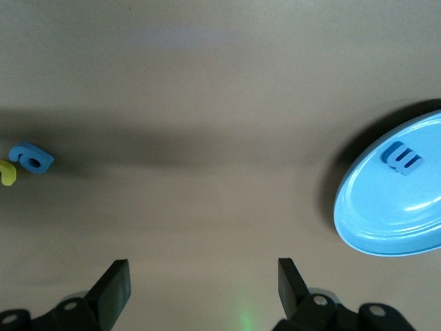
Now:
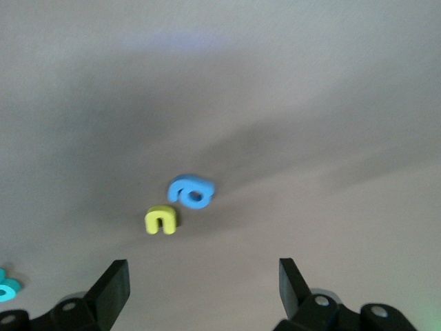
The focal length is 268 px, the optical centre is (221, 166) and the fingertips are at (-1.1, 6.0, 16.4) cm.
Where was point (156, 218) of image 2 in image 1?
out of view
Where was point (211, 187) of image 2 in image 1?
[49, 160]
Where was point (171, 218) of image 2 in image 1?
[9, 174]
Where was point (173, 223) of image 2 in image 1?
[10, 178]
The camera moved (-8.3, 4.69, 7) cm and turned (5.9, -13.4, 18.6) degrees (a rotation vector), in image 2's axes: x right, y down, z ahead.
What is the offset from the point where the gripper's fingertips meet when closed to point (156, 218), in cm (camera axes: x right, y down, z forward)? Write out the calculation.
Same point in image 1: out of view, so can't triangulate
Depth: about 21.8 cm
Right of the camera = (x - centre x) * depth / focal length = (156 - 221) * 21.8 / 268 = -5.3 cm
Down from the camera = (y - centre y) * depth / focal length = (218 - 166) * 21.8 / 268 = 4.2 cm
From the fingertips = (right, down, depth) - fingertips = (-5.3, 4.2, 21.8) - (-1.1, 6.0, 16.4) = (-4.2, -1.8, 5.4) cm
Between the fingers? no
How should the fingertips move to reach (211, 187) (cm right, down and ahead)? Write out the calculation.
Same point in image 1: (49, 160)
Lens distortion: small
Corrected for the turn = (49, 160) rotated by (-5.9, 13.4, -18.6) degrees = (135, 227)
Shift in x = 135 - 211 = -76 px
Pixels from centre = 135 - 221 = -86 px
Depth = (focal length * move right - pixels from centre * move ahead) / shift = (268 * (-8.3) - (-86) * 7) / (-76) = (-2224.4 - (-602)) / (-76) = -1622.4 / (-76) = 21.3 cm
Right of the camera = (x - centre x) * depth / focal length = (211 - 221) * 21.3 / 268 = -0.8 cm
Down from the camera = (y - centre y) * depth / focal length = (187 - 166) * 21.3 / 268 = 1.7 cm
From the fingertips = (right, down, depth) - fingertips = (-0.8, 1.7, 21.3) - (-1.1, 6.0, 16.4) = (0.3, -4.3, 4.9) cm
Between the fingers? no
